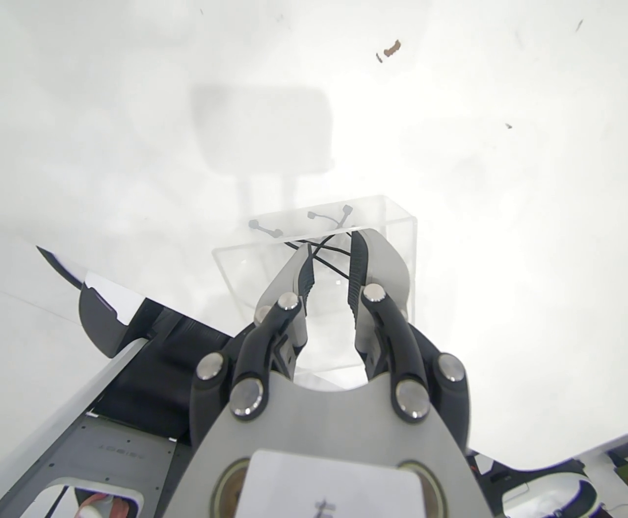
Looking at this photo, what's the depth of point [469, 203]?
approximately 140 millimetres
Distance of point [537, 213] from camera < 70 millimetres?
no
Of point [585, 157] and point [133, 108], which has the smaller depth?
point [133, 108]
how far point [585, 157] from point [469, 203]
approximately 70 millimetres
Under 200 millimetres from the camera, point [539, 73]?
yes
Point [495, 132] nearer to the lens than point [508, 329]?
yes
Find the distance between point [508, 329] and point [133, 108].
approximately 303 millimetres
